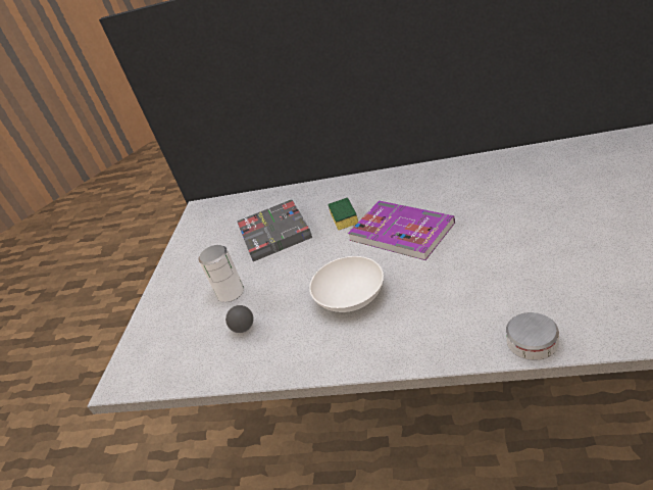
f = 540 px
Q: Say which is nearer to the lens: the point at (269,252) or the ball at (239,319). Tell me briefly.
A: It's the ball at (239,319).
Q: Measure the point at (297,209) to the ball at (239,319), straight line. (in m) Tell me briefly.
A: About 0.40 m.
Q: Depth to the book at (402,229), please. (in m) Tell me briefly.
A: Roughly 1.25 m.
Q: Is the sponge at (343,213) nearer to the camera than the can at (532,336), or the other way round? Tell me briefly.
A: The can is closer to the camera.
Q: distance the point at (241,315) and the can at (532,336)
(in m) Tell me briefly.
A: Around 0.56 m, point to point.
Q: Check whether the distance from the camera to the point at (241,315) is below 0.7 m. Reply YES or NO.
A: NO
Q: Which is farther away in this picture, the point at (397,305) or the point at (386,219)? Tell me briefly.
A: Probably the point at (386,219).
